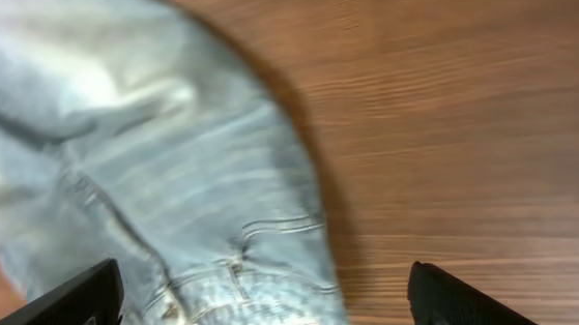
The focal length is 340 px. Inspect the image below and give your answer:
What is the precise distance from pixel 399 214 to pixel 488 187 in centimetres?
6.5

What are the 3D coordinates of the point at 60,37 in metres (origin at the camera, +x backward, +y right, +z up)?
(-0.322, -0.231, 0.126)

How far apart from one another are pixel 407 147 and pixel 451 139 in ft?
0.10

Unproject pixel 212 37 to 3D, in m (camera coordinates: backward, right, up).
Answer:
(-0.281, -0.066, 0.107)

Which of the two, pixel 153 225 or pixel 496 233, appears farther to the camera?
pixel 153 225

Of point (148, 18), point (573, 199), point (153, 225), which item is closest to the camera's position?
point (573, 199)

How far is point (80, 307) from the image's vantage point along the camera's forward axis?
0.234 ft

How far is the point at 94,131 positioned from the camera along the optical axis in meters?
0.33

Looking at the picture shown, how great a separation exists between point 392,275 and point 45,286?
410 mm

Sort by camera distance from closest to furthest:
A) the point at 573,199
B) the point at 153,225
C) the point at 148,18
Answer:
the point at 573,199 → the point at 148,18 → the point at 153,225

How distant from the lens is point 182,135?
307 mm

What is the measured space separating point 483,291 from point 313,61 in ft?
0.72

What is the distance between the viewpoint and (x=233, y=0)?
0.27 meters

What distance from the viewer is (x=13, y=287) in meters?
0.42

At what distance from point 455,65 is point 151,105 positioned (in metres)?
0.26

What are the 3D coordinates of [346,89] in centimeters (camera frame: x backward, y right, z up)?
(-26.2, 4.4, 5.7)

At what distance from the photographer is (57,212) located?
371 millimetres

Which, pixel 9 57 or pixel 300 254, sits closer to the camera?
pixel 300 254

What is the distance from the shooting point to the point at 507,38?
229 mm

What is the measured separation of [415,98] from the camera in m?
0.25

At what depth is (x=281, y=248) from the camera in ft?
0.98

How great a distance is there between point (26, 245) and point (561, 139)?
545mm

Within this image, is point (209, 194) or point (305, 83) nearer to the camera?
point (305, 83)
